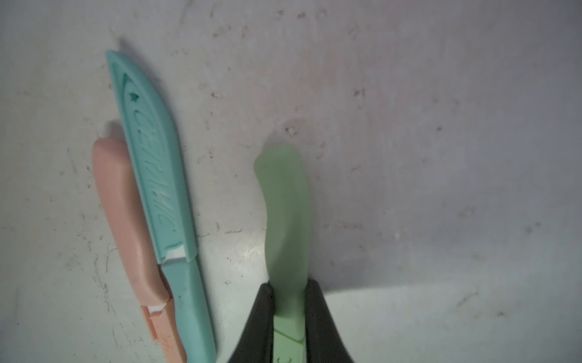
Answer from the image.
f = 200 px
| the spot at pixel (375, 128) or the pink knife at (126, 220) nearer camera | spot at pixel (375, 128) |
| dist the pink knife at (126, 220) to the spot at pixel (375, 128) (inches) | 5 |
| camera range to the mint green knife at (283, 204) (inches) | 3 |
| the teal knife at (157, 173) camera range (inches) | 3 |
